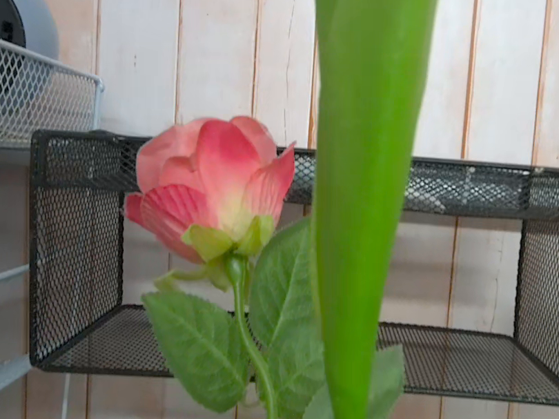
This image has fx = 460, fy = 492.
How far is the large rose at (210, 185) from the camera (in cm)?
19.2
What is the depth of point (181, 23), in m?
0.399
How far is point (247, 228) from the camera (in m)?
0.193
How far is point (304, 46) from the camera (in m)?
0.406
